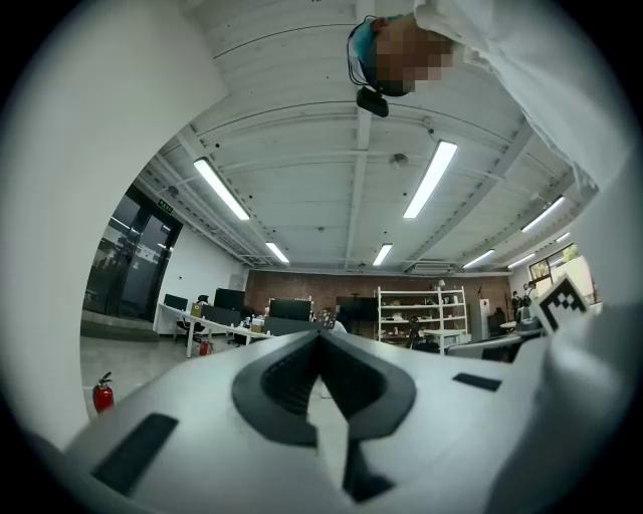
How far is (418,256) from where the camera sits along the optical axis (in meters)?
3.753

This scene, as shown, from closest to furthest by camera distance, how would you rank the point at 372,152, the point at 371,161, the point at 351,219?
the point at 372,152, the point at 371,161, the point at 351,219

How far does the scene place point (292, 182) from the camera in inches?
80.49

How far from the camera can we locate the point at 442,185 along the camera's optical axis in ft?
5.667

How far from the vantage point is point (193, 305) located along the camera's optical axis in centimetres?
210.1

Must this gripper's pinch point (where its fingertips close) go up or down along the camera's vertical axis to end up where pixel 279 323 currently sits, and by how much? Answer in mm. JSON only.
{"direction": "down", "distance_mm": 839}

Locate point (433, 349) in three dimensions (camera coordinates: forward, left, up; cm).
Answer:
(254.1, -246.3, -201.0)

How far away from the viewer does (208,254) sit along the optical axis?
3.628m

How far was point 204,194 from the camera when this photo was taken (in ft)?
7.373

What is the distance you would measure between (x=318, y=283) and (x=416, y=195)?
3.776 meters

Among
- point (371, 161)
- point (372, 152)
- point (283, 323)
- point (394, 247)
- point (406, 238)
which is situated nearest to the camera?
point (372, 152)

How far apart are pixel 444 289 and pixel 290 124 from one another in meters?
5.974

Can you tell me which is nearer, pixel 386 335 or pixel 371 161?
pixel 371 161

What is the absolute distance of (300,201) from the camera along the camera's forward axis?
95.85 inches

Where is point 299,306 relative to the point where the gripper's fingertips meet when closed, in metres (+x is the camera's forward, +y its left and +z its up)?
(1.952, 0.290, -0.638)

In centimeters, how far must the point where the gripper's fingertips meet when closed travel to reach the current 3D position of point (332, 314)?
219.3

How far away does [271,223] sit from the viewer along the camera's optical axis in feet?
10.228

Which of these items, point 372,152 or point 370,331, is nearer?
point 372,152

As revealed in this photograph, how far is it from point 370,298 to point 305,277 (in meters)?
2.127

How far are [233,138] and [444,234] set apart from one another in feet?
13.008

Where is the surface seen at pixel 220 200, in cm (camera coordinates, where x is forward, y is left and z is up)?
(241.8, 183.5, 106.1)

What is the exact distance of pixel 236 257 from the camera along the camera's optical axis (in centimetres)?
477.8

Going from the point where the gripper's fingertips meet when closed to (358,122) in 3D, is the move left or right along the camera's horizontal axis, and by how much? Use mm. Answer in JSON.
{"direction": "right", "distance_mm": 372}

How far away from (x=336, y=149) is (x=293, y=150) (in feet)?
1.631

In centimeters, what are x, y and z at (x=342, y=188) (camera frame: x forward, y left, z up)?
(208.7, -32.2, 101.3)

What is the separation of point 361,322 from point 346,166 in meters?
4.115
